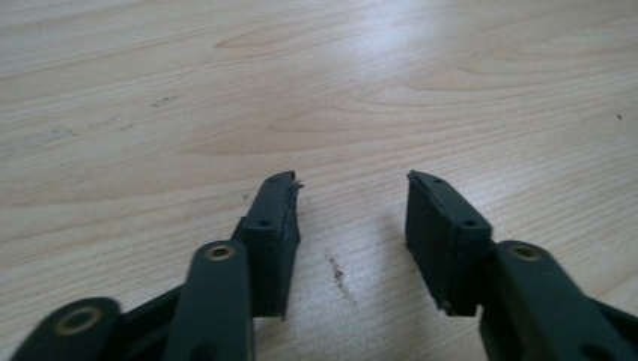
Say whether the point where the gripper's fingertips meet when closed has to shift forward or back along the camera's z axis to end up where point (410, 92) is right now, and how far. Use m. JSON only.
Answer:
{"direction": "forward", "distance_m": 0.033}

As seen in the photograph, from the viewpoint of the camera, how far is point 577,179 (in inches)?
4.94

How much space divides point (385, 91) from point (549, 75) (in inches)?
3.19

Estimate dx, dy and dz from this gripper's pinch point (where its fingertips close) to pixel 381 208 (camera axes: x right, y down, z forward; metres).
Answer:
(0.012, 0.004, 0.005)

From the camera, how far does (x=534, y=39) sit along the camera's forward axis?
0.166 meters

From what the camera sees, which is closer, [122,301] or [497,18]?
[122,301]

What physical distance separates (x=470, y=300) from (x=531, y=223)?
61 millimetres

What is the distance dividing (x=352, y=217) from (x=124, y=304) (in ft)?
0.253

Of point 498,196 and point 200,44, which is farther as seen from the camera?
point 200,44

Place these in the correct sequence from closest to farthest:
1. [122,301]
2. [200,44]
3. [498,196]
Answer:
[122,301]
[498,196]
[200,44]

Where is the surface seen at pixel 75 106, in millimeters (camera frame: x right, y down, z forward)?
(-101, -31, 134)

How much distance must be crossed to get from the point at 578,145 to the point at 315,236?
0.381ft

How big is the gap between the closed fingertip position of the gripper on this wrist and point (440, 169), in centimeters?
4.1

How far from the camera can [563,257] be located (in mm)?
110

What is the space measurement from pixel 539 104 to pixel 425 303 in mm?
106

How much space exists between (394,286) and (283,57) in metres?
0.112

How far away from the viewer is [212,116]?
0.135 metres

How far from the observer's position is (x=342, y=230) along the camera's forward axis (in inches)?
4.42

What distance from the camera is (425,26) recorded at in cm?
16.8

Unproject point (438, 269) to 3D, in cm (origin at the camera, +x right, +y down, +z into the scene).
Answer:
(2.8, 2.1, 7.6)

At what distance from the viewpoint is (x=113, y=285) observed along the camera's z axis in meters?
0.101

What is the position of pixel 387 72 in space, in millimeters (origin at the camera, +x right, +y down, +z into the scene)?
(32, -50, 151)

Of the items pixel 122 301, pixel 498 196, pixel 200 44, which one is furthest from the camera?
pixel 200 44

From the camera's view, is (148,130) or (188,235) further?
(148,130)

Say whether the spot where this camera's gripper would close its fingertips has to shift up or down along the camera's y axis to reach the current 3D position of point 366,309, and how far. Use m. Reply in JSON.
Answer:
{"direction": "down", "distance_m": 0.033}

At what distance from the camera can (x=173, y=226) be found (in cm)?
11.1

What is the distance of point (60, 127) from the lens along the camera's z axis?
129 millimetres
